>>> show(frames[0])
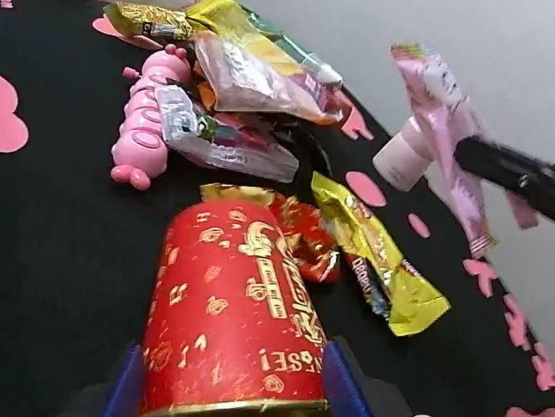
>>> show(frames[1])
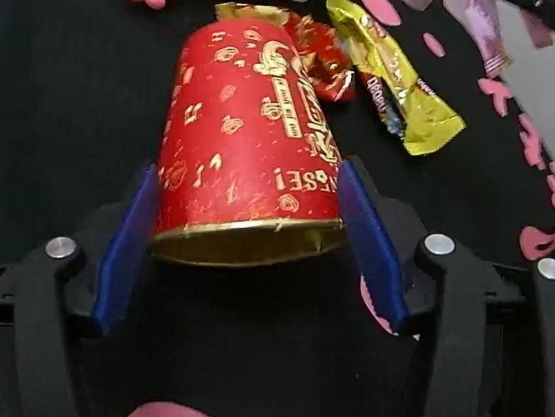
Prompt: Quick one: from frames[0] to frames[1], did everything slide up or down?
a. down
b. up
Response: b

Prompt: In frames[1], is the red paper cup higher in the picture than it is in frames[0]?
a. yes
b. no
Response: a

